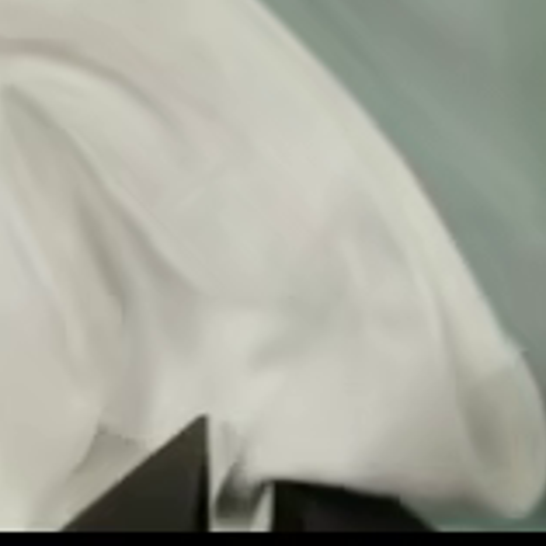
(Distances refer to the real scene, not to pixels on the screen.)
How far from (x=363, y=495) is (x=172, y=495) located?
35 mm

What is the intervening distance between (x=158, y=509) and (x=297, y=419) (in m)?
0.040

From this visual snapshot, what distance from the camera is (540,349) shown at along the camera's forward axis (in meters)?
0.132

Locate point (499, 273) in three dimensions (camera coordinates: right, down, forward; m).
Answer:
(0.036, 0.000, 0.130)

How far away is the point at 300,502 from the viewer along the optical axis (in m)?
0.145

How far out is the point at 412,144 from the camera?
5.10 inches

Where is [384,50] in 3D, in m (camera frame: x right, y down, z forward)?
(0.017, -0.034, 0.124)

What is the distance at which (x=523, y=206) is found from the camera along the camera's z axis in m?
0.122

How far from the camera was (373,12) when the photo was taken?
0.401ft

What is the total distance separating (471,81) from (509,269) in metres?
0.031

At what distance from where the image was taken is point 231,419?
175 mm

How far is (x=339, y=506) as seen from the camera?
14.1 centimetres

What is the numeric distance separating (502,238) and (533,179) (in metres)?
0.012

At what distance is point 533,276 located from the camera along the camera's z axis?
0.127 m

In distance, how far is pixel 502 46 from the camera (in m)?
0.113

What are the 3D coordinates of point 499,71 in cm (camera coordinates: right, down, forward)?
(3.2, -2.8, 11.4)
